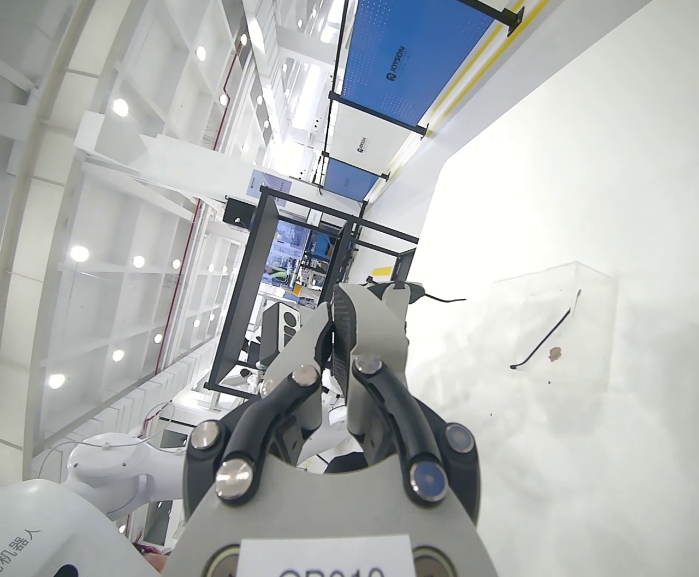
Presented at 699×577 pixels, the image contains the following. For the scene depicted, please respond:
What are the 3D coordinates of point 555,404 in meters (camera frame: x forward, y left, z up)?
(0.218, -0.190, -0.114)

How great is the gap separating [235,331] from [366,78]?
2303mm

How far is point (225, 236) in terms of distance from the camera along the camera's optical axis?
3975 millimetres

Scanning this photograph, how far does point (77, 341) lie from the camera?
262.7 cm

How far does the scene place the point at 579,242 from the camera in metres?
0.240

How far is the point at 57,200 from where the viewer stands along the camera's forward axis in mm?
1958

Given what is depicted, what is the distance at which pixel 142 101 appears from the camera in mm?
2657

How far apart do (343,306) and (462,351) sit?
0.320 meters

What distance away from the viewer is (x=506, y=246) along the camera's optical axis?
0.340 metres

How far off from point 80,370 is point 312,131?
4351mm

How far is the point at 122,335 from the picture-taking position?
10.518 feet

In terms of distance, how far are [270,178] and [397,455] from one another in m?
2.844

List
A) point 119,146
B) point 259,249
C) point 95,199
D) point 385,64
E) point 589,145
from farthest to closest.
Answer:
1. point 95,199
2. point 119,146
3. point 385,64
4. point 259,249
5. point 589,145

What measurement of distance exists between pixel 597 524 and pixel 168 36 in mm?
4288

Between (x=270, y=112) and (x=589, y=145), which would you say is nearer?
(x=589, y=145)

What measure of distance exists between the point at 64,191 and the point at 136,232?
1.165 m

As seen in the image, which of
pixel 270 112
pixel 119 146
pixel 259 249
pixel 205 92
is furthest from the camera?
pixel 270 112

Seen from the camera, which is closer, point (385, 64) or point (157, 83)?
point (385, 64)

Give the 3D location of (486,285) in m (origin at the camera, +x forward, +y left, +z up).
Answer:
(0.355, -0.199, -0.013)

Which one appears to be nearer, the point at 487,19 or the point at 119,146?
the point at 487,19

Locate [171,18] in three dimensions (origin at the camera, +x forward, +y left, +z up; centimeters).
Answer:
(254.8, 177.1, 270.3)

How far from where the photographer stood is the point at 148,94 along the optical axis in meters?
2.704

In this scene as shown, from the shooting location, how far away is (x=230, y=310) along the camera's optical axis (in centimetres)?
84.4
